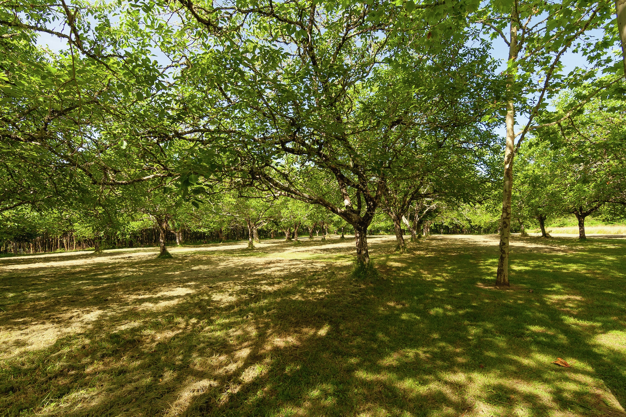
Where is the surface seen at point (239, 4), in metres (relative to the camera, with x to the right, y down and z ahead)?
(-2.01, -5.61, 6.37)

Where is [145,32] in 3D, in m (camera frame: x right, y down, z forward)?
(-4.89, -5.14, 6.79)

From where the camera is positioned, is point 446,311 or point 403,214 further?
point 403,214

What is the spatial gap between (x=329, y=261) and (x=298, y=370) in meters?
12.9

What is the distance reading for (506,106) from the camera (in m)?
8.20

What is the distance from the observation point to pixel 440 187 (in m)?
11.5

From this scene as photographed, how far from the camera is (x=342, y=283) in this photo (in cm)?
1076

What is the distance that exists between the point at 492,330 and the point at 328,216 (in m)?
26.6

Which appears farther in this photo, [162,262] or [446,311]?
[162,262]

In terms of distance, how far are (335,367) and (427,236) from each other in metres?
43.8

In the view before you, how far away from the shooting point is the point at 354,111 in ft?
38.2

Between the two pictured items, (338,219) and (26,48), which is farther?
(338,219)

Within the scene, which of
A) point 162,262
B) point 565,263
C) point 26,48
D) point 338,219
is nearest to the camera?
point 26,48

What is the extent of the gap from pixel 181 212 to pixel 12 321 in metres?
19.5

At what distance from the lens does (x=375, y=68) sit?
9.56 metres

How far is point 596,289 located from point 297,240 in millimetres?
37414

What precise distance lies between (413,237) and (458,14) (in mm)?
27731

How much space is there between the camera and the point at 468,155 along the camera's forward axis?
1334 cm

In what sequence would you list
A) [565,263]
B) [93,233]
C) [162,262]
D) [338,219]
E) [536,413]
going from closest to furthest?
1. [536,413]
2. [565,263]
3. [162,262]
4. [93,233]
5. [338,219]

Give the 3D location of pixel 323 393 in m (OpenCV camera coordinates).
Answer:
(0.19, 3.25, 4.07)

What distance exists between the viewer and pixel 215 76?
19.4ft

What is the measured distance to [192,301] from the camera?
8945mm

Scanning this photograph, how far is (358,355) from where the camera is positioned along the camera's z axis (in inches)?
204
